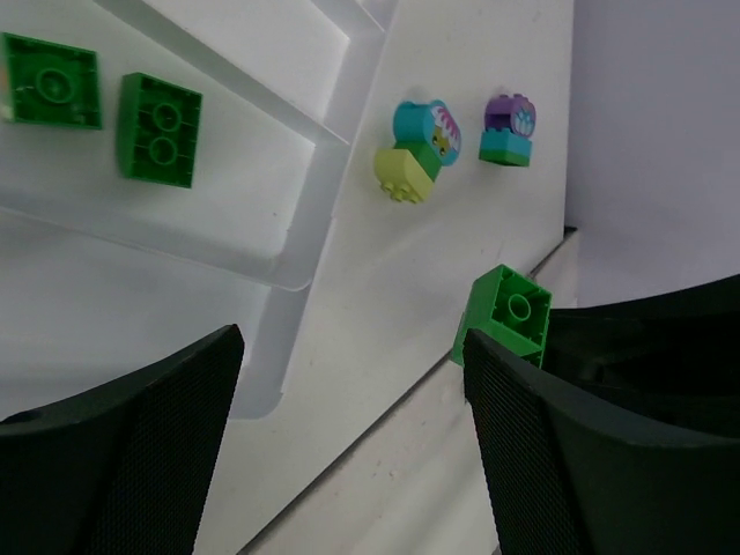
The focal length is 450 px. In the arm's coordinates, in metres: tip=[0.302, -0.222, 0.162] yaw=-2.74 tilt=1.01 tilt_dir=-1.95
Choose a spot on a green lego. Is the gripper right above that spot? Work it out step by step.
Green lego: at (157, 110)
Spot straight below the gripper: (153, 267)
Error right in the picture ≈ 0.002 m
Error up in the picture ≈ 0.081 m
Picture right, in the arm's axes = (cos(yaw), sin(yaw)) = (cos(-2.74), sin(-2.74)) = (-0.920, -0.391)
Picture up, in the arm's axes = (-sin(yaw), cos(yaw)) = (0.391, -0.920)
Move = error right · picture right + error up · picture up = 0.002 · (-0.920, -0.391) + 0.081 · (0.391, -0.920) = (0.030, -0.075) m
Target = tip + move = (0.302, -0.222) + (0.030, -0.075) = (0.332, -0.297) m
Distance to move = √(0.030² + (-0.075)²) = 0.081 m
Lined up (within 0.02 m)? 0.081 ≥ 0.02, so no
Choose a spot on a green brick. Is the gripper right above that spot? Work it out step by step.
Green brick: at (507, 306)
Spot straight below the gripper: (153, 267)
Error right in the picture ≈ 0.094 m
Error up in the picture ≈ -0.008 m
Picture right, in the arm's axes = (cos(yaw), sin(yaw)) = (cos(-2.74), sin(-2.74)) = (-0.920, -0.391)
Picture up, in the arm's axes = (-sin(yaw), cos(yaw)) = (0.391, -0.920)
Move = error right · picture right + error up · picture up = 0.094 · (-0.920, -0.391) + (-0.008) · (0.391, -0.920) = (-0.090, -0.029) m
Target = tip + move = (0.302, -0.222) + (-0.090, -0.029) = (0.212, -0.251) m
Distance to move = √((-0.090)² + (-0.029)²) = 0.095 m
Lined up (within 0.02 m)? 0.095 ≥ 0.02, so no
